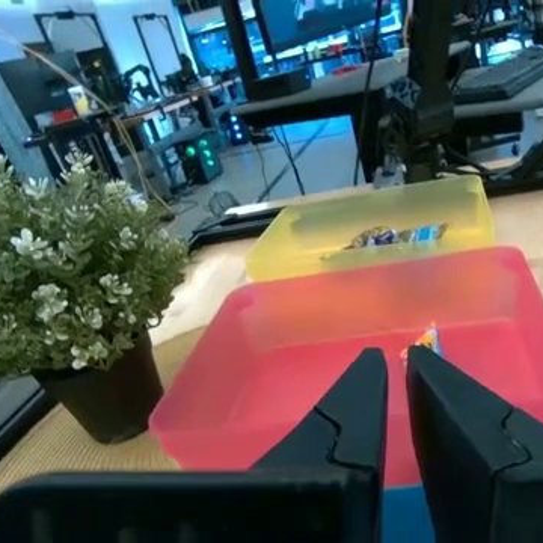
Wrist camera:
Q: distance from fingertips to the small potted plant at (49, 276)? Give it in mm.
A: About 291 mm from the small potted plant at (49, 276).
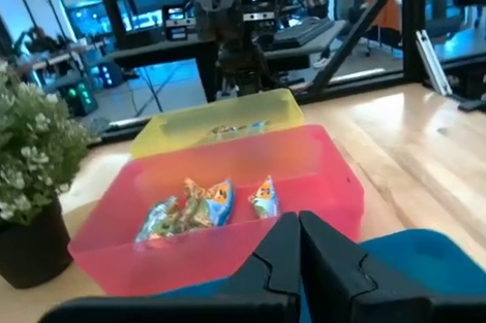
Q: distance from fingertips to the small potted plant at (9, 143)? Give it in mm.
A: About 304 mm from the small potted plant at (9, 143).
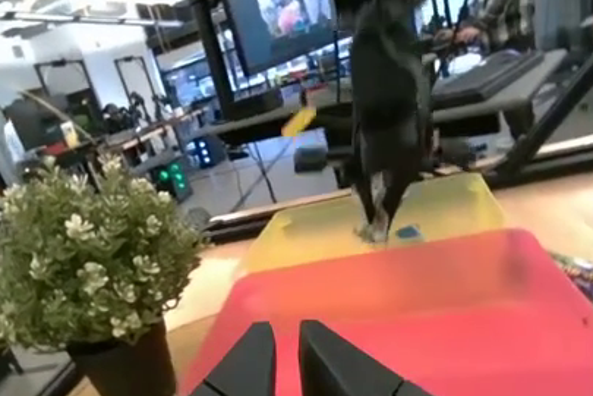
Q: distance from fingertips to the small potted plant at (73, 286)? Give it in mm.
A: About 276 mm from the small potted plant at (73, 286).
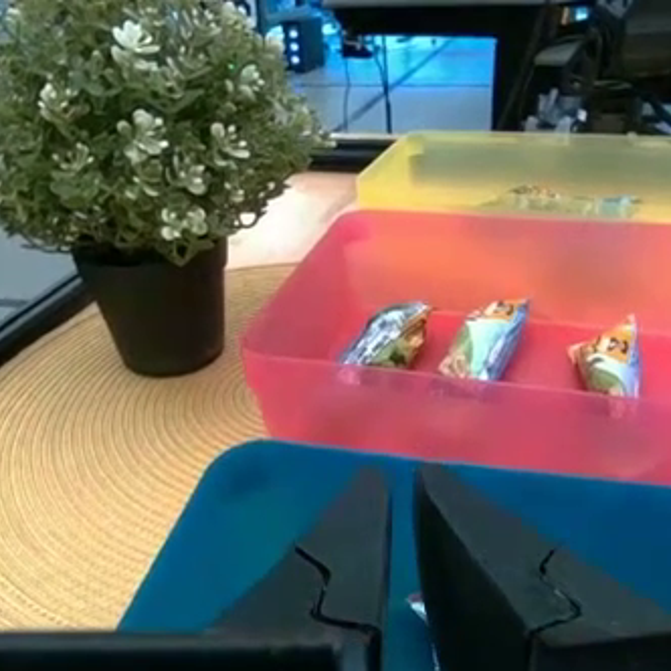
Q: distance from fingertips to the small potted plant at (122, 122)? Give it in mm.
A: About 244 mm from the small potted plant at (122, 122).
